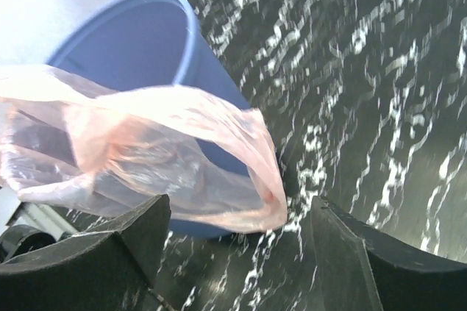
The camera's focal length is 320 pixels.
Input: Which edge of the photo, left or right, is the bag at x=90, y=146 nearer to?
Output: left
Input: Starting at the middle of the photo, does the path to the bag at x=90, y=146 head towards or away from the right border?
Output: away from
